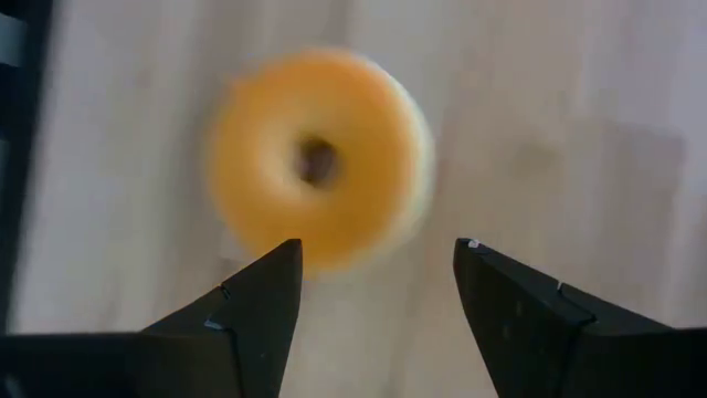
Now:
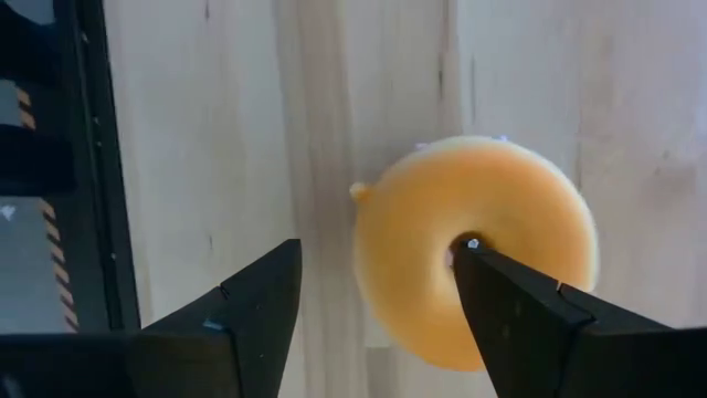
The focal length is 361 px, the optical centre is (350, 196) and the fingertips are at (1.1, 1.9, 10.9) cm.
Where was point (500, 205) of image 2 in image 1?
[344, 114]
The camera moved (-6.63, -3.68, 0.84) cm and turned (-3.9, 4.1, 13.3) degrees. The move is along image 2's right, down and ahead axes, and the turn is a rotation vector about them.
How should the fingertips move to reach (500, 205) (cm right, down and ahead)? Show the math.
Same point in image 1: (344, 114)
Lens distortion: small
Without the rotation = (344, 114) rotated by (3.9, -4.1, -13.3) degrees = (296, 94)
Disparity in x = 296 - 500 = -204 px
Pixels from centre = 296 - 350 = -54 px
Depth = (focal length * move right - pixels from centre * move ahead) / disparity = (361 * (-6.63) - (-54) * 0.84) / (-204) = (-2393.43 - (-45.36)) / (-204) = -2348.07 / (-204) = 11.5 cm
Right of the camera = (x - centre x) * depth / focal length = (500 - 350) * 11.5 / 361 = 4.8 cm
Down from the camera = (y - centre y) * depth / focal length = (205 - 196) * 11.5 / 361 = 0.3 cm
Offset = (right, down, depth) - fingertips = (4.8, 0.3, 11.5) - (1.1, 1.9, 10.9) = (3.7, -1.6, 0.6) cm
Would closing now pinch that exact spot? maybe
